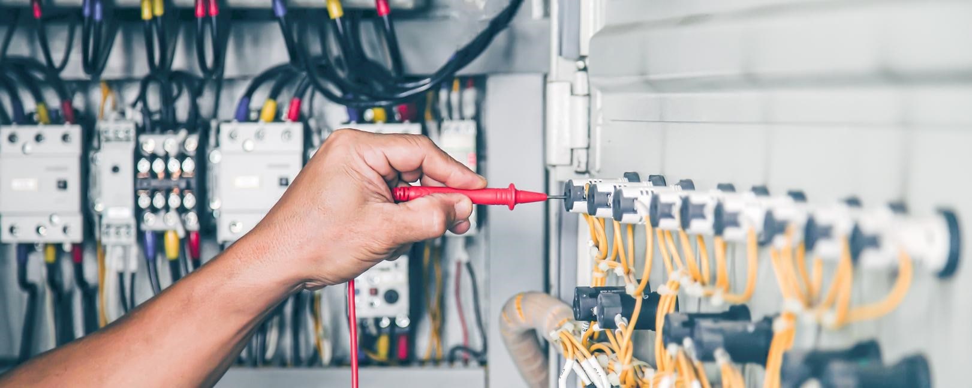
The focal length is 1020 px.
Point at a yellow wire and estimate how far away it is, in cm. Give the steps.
Position in the image: (101, 287)
Edge pixels: (100, 241), (102, 327)
Span in pixels = sqrt((102 - 100)^2 + (327 - 241)^2) = 86 px
Physical span: about 7.5 cm
Depth = focal length * physical span / span in pixels = 1020 * 7.5 / 86 = 89.0 cm
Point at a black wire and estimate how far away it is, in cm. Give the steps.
Position in the image: (28, 305)
Edge pixels: (24, 244), (28, 358)
Span in pixels = sqrt((28 - 24)^2 + (358 - 244)^2) = 114 px
Physical span: about 10.1 cm
Depth = focal length * physical span / span in pixels = 1020 * 10.1 / 114 = 90.4 cm
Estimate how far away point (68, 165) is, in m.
0.868
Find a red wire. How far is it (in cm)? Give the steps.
Position in the image: (461, 308)
Edge pixels: (457, 261), (466, 362)
Span in pixels = sqrt((466 - 457)^2 + (362 - 261)^2) = 101 px
Physical span: about 9.1 cm
Depth = focal length * physical span / span in pixels = 1020 * 9.1 / 101 = 91.9 cm
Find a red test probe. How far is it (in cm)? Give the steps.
Position in the image: (475, 195)
Edge pixels: (392, 192), (563, 197)
Span in pixels = sqrt((563 - 392)^2 + (197 - 192)^2) = 171 px
Physical span: about 10.6 cm
Depth = focal length * physical span / span in pixels = 1020 * 10.6 / 171 = 63.2 cm
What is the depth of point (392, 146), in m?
0.650
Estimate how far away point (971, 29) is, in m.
0.408
